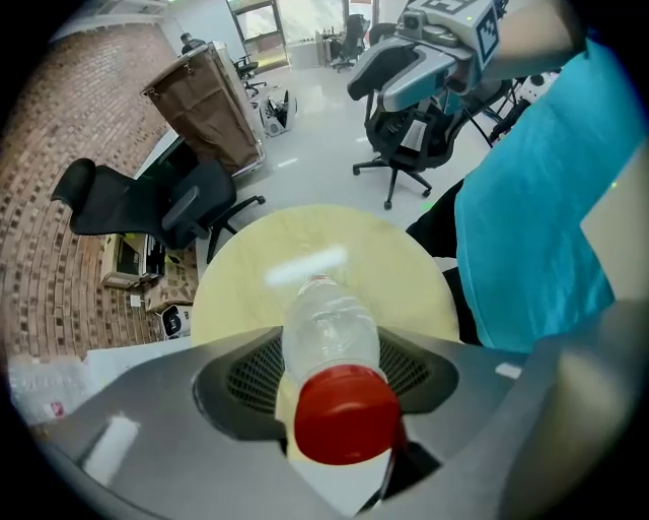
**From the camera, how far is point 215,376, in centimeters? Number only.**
3.8

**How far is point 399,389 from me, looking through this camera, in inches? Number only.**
2.5

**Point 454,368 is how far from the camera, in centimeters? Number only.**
3.8

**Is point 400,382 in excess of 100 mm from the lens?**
no

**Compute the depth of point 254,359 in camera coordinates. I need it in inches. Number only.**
2.3

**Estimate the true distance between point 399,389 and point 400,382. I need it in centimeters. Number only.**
0.5

